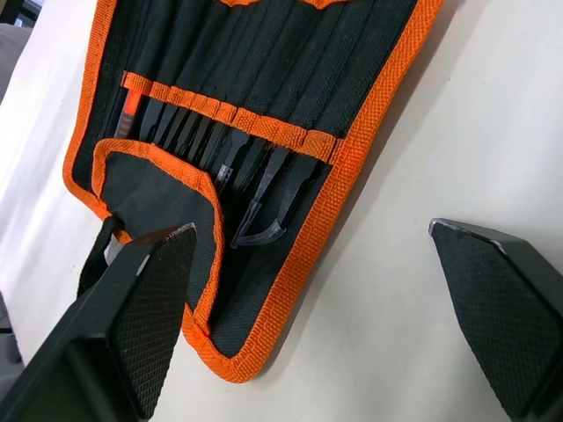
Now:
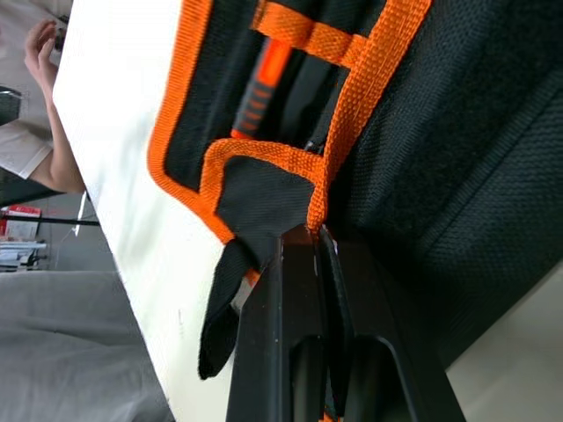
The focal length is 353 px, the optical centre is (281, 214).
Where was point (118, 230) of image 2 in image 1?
[12, 288]
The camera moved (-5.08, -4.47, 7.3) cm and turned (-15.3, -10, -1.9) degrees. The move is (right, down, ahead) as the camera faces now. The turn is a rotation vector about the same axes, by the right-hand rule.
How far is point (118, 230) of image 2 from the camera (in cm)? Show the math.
Match in image 1: (12, 288)
Lens distortion: small
With the camera's turn undone = (12, 288) rotated by (15.3, 10, 1.9) degrees = (101, 183)
Parallax in y = 183 − 230 = -47 px
Pixels from centre = 183 − 214 = -31 px
Depth = (focal length × move down − pixels from centre × move ahead) / parallax = (353 × (-4.47) − (-31) × 7.3) / (-47) = (-1577.91 − (-226.3)) / (-47) = -1351.61 / (-47) = 28.8 cm
